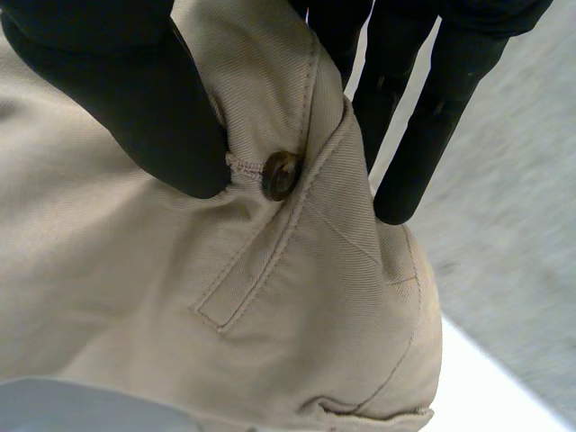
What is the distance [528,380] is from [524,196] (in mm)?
285

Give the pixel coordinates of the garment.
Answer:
(135, 270)

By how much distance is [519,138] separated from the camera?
0.534 metres

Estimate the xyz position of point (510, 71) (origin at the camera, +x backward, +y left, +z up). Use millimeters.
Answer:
(-535, -344, 216)

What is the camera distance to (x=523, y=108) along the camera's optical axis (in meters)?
0.529

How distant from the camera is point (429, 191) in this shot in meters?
0.618

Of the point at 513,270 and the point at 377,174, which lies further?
the point at 377,174

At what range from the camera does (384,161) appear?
2.190 feet

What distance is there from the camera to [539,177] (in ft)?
1.711

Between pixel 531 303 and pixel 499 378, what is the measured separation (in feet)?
0.407

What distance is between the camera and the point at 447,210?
1.975 feet

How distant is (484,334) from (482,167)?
0.894 ft

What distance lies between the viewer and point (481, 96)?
560 mm

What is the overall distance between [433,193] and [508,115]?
0.529 ft

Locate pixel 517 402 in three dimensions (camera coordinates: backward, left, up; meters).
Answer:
(-0.504, -0.335, -0.273)

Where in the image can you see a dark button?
(281, 175)

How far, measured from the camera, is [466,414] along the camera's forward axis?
1.376 feet

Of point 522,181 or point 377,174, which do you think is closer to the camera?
point 522,181
